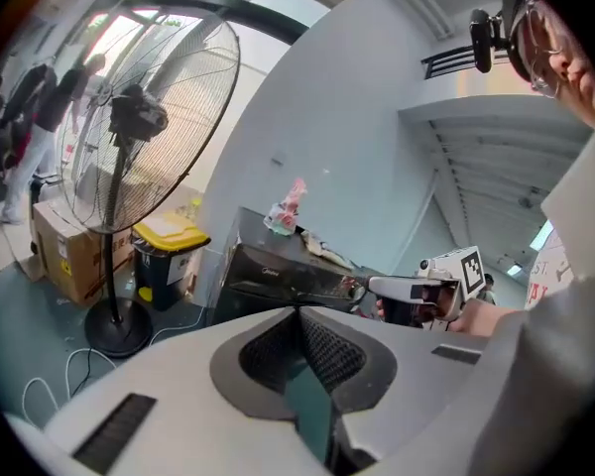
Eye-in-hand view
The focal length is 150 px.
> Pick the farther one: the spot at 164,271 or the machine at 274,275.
the spot at 164,271
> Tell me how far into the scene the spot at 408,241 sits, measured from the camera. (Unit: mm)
1813 millimetres
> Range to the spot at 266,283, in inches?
15.8 inches
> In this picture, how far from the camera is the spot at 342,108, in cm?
94.2 centimetres
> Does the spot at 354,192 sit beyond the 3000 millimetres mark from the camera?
no
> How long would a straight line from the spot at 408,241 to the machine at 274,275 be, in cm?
213.3 centimetres
